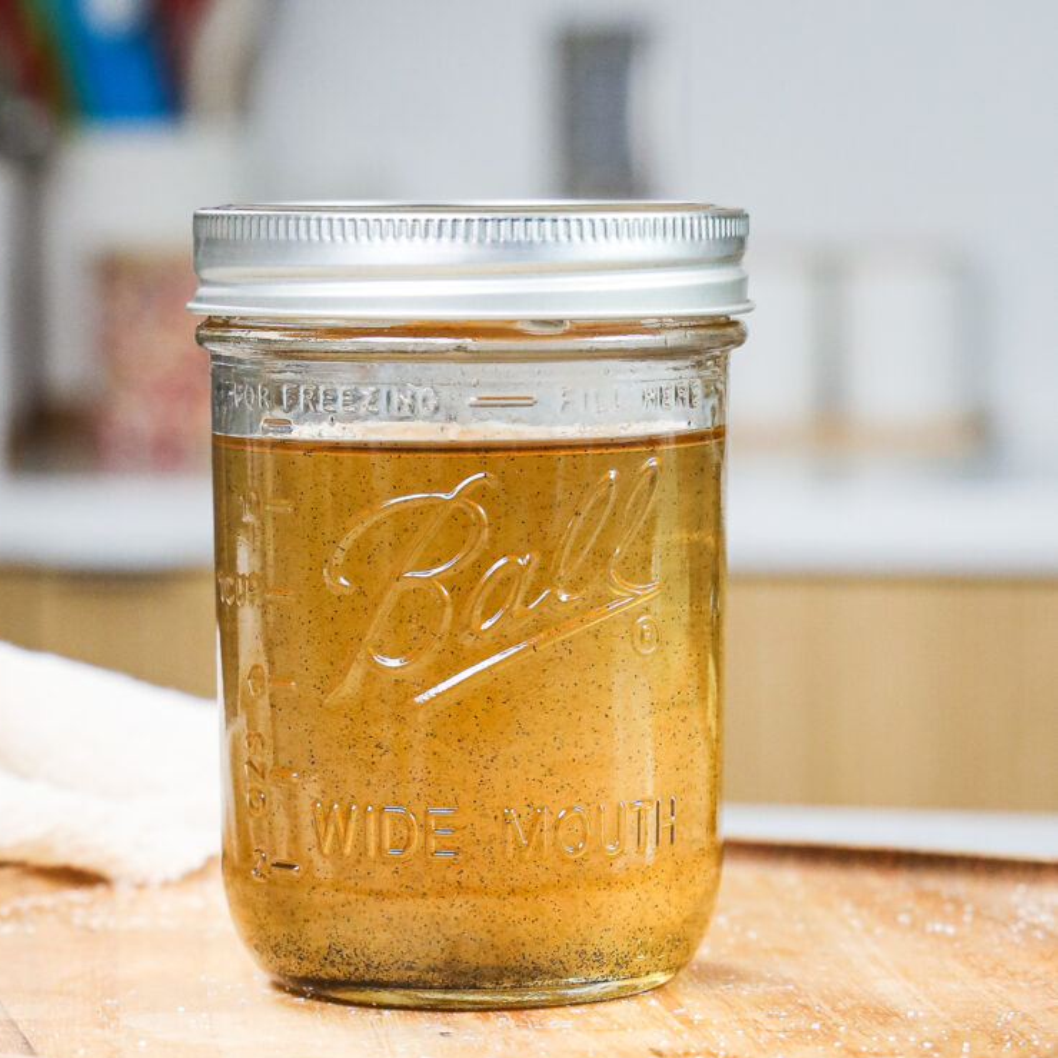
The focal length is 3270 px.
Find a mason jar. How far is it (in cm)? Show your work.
Location: (473, 589)
Edge pixels: (466, 208), (473, 1004)
Span in pixels = √((473 - 466)² + (1004 - 208)²) = 796 px
Actual span ≈ 12.8 cm
Depth = focal length × actual span / span in pixels = 3270 × 12.8 / 796 = 52.6 cm
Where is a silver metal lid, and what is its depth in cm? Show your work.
Location: (469, 259)
Edge pixels: (198, 259), (742, 263)
Span in pixels = √((742 - 198)² + (263 - 259)²) = 544 px
Actual span ≈ 8.6 cm
Depth = focal length × actual span / span in pixels = 3270 × 8.6 / 544 = 51.7 cm
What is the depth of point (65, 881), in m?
0.642
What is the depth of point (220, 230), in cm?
52.9
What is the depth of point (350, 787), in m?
0.527
